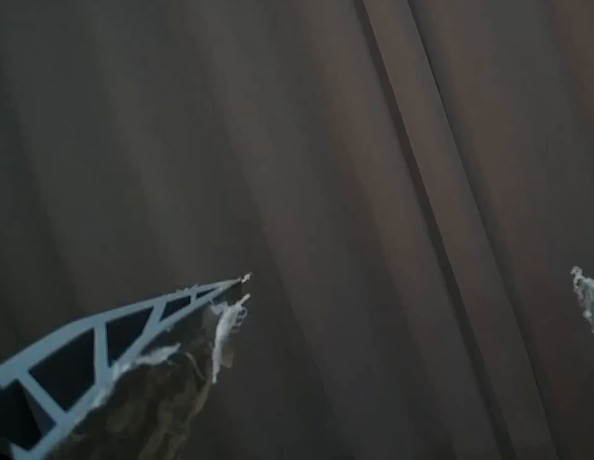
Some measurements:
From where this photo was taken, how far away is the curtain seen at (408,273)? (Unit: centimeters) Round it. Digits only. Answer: 78
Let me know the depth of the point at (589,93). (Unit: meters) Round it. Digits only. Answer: 0.63
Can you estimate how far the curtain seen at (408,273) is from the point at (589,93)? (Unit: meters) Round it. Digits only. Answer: 0.40
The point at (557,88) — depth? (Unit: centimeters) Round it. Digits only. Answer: 64
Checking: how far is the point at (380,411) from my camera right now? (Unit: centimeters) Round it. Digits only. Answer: 88
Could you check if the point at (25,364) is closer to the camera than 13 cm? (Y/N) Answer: Y
